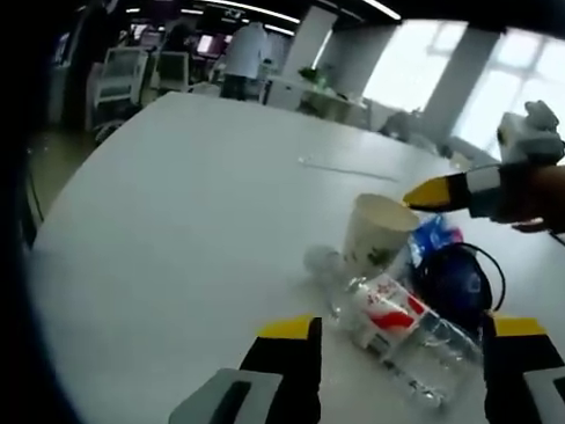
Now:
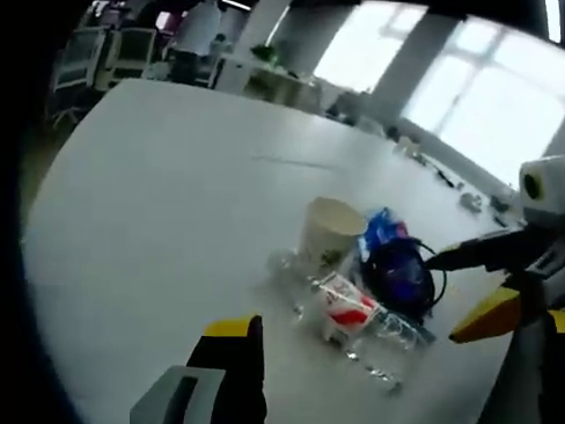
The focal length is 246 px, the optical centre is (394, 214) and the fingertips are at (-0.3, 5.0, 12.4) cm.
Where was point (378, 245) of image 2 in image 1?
[431, 250]
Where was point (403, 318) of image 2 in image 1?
[456, 326]
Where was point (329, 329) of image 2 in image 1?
[368, 335]
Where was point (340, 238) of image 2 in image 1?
[390, 233]
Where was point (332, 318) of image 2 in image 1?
[373, 321]
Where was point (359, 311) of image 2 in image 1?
[406, 313]
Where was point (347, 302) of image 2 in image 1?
[393, 304]
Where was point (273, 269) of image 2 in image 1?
[312, 268]
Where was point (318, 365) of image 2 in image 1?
[351, 375]
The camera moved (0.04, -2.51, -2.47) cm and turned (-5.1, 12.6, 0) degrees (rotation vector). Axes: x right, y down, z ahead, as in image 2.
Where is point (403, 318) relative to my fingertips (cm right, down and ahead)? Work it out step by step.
Match in image 1: (456, 326)
Lens distortion: too large to triangulate
Depth ≈ 25.7 cm
Right of the camera ≈ 1.0 cm
Down from the camera ≈ 11.6 cm
Offset = (right, down, depth) - fingertips = (1.0, 11.6, 25.7) - (-0.3, 5.0, 12.4) = (1.3, 6.6, 13.3) cm
Between the fingers? no
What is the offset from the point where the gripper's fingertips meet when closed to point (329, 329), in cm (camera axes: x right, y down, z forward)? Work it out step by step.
Match in image 1: (368, 335)
Lens distortion: too large to triangulate
Depth ≈ 18.7 cm
Right of the camera ≈ -5.5 cm
Down from the camera ≈ 9.8 cm
Offset = (right, down, depth) - fingertips = (-5.5, 9.8, 18.7) - (-0.3, 5.0, 12.4) = (-5.2, 4.8, 6.3) cm
Between the fingers? no
